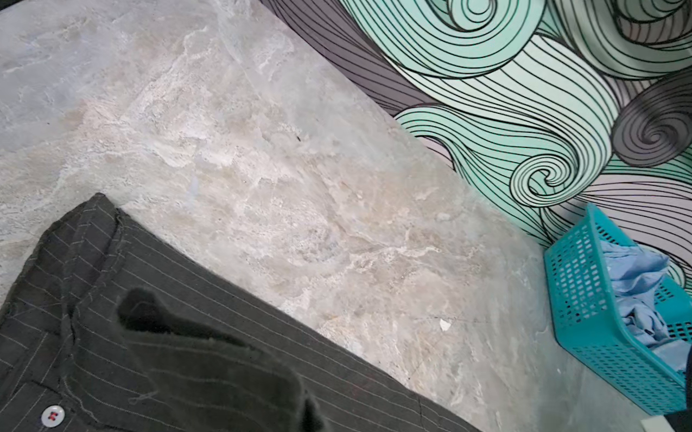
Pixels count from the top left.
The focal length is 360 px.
Q: Depth to the surface at (241, 219), please. Give it in centimetres.
A: around 36 cm
Q: Tell me if the surface at (297, 268) is beyond 91 cm from the camera.
A: nope
Q: How far into the scene is the surface at (398, 344), counting from the camera? Give it in centimetres.
A: around 40 cm
Q: Say the depth of the surface at (77, 114). Give it in centimetres.
A: around 31 cm
